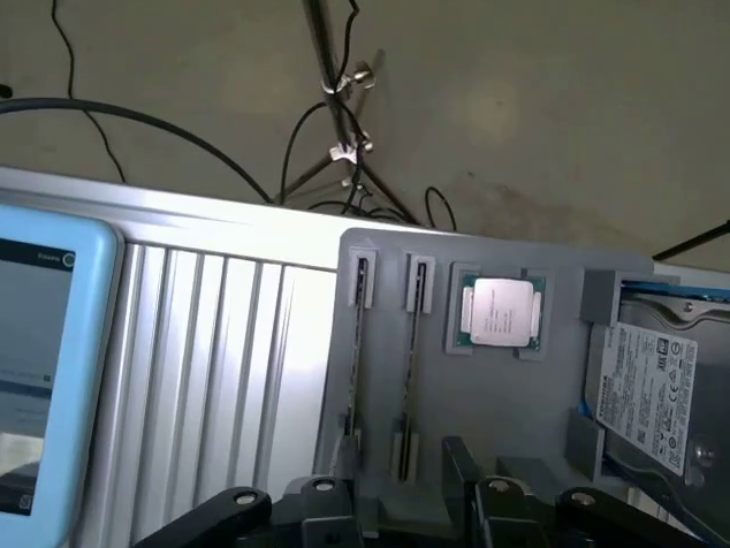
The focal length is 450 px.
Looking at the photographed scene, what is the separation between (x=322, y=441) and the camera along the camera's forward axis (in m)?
0.300

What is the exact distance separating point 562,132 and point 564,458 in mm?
1067

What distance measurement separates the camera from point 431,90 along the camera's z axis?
115.9cm

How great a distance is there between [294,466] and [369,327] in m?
0.109

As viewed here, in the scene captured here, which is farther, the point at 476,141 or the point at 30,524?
the point at 476,141

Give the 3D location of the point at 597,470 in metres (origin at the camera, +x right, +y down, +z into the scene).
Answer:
(0.135, 0.115, 0.261)

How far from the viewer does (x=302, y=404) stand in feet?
1.000

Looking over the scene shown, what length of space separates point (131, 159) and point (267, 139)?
0.352m

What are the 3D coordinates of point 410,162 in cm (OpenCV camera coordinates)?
(11.6, -28.3, 116.0)

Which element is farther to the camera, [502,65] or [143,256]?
[502,65]

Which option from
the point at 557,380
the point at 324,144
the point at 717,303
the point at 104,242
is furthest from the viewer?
the point at 324,144

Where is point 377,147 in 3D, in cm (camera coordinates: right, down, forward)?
(3.0, -32.1, 115.7)

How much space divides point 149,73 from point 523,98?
960 millimetres

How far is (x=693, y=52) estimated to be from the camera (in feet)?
3.854

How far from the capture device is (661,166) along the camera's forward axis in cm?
117.7

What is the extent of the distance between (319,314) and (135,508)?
0.183m

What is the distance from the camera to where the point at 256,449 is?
30.5 centimetres

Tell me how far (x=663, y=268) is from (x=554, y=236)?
922 millimetres

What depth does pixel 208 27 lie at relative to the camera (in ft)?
3.773

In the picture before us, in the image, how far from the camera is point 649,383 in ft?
0.747

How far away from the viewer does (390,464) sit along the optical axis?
29.1 cm

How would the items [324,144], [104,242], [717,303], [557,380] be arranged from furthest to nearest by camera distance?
[324,144] > [557,380] > [104,242] > [717,303]

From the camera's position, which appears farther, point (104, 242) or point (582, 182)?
point (582, 182)
